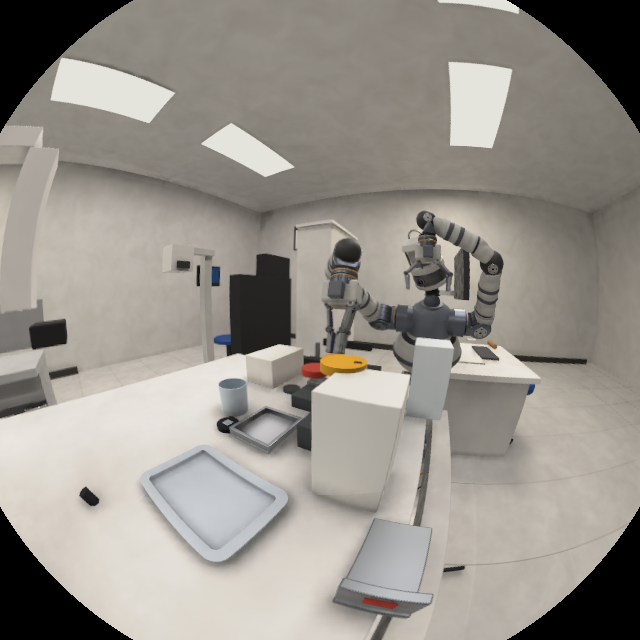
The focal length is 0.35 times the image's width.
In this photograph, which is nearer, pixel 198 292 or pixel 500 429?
pixel 500 429

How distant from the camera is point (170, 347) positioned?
363.6 cm

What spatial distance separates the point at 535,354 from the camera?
296.6cm

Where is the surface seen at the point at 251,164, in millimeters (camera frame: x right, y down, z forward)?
(-1152, -2615, 3002)

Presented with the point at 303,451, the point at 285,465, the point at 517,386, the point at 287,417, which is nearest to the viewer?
the point at 285,465

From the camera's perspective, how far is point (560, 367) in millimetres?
2374

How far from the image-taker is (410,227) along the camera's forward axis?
3960 mm

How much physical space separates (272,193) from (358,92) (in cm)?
325.8

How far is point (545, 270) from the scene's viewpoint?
271.4cm

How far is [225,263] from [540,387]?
20.897 ft

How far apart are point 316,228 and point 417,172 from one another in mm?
2355

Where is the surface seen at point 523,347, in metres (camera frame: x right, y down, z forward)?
(4.035, 0.545, 3.104)

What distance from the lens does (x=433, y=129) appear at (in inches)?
73.71

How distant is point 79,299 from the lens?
196.4cm

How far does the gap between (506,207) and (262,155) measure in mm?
4635

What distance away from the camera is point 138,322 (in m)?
3.005

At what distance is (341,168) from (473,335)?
3725 millimetres

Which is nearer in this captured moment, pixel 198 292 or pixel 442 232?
pixel 442 232

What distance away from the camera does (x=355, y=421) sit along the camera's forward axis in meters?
0.218

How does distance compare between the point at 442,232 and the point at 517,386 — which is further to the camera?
the point at 517,386

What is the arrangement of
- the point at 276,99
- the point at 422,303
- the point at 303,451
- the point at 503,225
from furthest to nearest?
the point at 503,225 → the point at 276,99 → the point at 422,303 → the point at 303,451

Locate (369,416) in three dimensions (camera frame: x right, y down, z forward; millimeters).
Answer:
(51, 99, 210)

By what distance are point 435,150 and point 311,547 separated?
12.889ft
